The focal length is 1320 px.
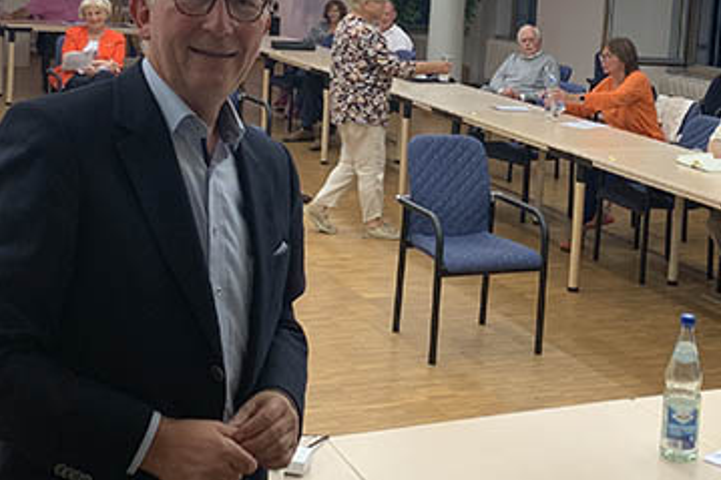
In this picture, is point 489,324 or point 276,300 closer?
point 276,300

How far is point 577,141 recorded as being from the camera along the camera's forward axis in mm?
8034

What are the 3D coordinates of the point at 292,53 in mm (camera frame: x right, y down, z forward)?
(-677, -1864, 13204)

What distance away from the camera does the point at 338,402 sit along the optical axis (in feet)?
18.1

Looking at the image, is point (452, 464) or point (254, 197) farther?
point (452, 464)

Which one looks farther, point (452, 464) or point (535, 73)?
point (535, 73)

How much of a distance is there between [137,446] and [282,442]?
26cm

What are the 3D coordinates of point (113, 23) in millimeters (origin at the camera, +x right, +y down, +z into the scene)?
(-3175, -2799, 17175)

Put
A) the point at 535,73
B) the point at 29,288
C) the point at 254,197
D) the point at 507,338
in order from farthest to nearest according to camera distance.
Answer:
1. the point at 535,73
2. the point at 507,338
3. the point at 254,197
4. the point at 29,288

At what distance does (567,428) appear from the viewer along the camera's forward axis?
3184mm

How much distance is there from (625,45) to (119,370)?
7560 mm

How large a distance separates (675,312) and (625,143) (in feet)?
4.01

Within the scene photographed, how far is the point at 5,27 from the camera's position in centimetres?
1465

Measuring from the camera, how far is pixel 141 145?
5.76 ft

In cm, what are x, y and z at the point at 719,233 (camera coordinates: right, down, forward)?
(202, -3, 735)

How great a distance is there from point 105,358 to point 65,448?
0.13 m

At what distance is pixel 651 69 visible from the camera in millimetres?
15141

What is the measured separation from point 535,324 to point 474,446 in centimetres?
389

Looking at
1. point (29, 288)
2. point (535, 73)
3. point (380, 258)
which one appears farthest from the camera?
point (535, 73)

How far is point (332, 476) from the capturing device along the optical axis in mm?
2860

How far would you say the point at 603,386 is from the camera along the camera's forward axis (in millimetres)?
5986

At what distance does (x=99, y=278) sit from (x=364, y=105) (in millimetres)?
6983

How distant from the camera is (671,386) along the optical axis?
9.78 ft
